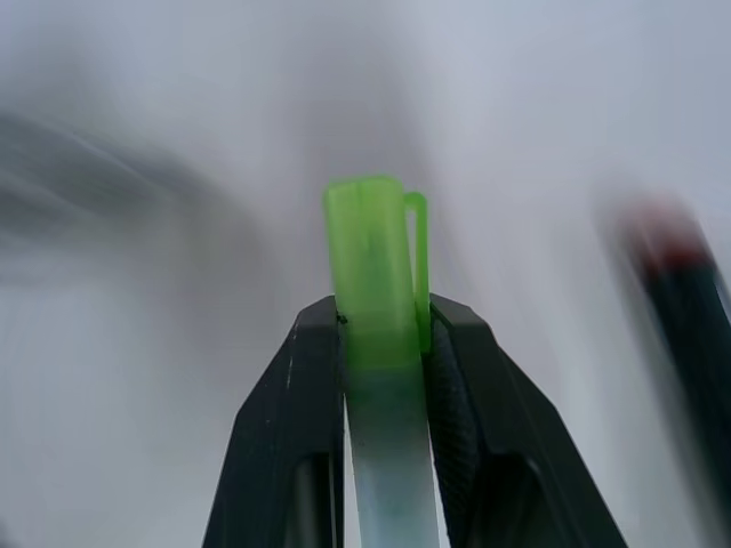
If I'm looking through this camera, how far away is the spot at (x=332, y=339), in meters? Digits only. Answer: 0.078
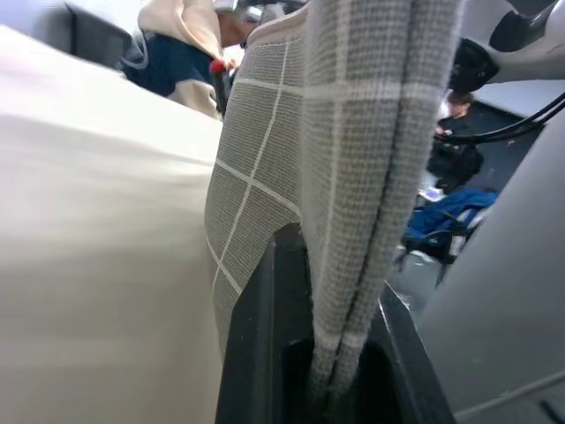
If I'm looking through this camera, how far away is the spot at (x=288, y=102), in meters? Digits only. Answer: 0.120
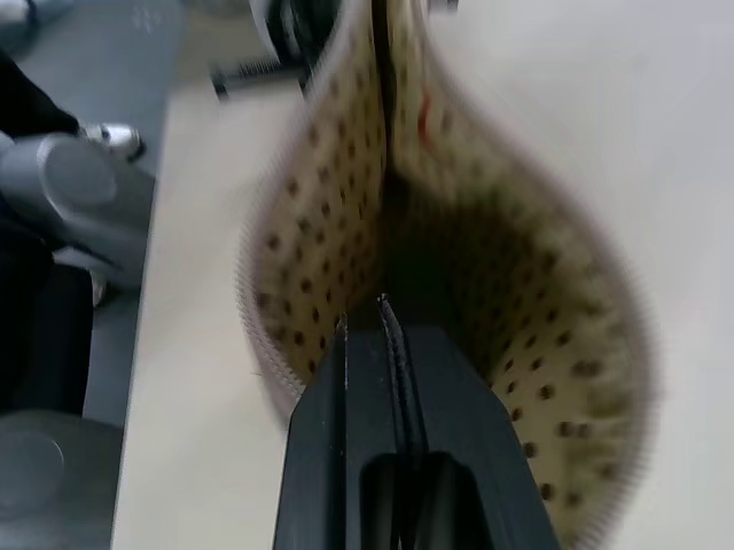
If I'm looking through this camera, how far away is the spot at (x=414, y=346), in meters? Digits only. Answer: 0.070
